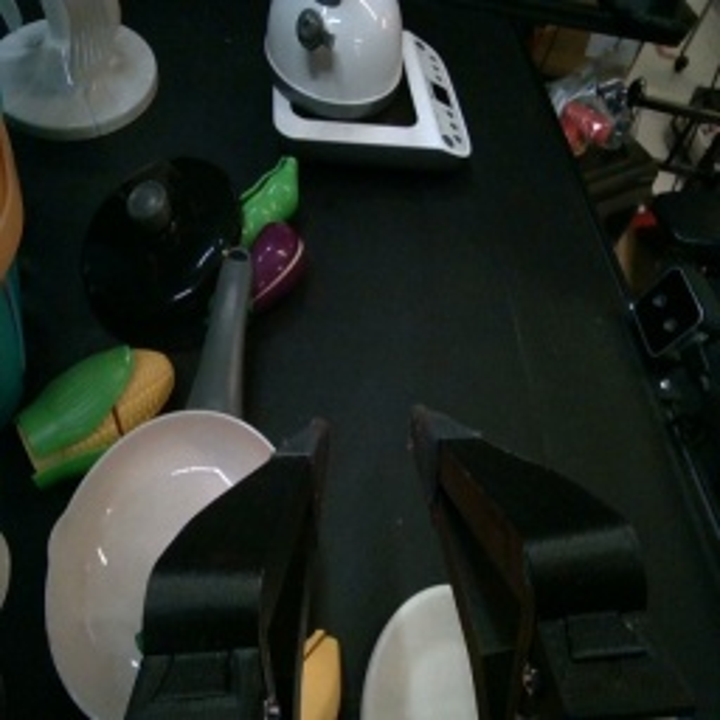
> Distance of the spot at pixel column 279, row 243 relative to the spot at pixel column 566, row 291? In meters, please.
0.220 m
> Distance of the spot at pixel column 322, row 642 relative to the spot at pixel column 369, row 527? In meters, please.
0.057 m
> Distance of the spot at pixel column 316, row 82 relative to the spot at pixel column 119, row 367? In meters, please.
0.207 m
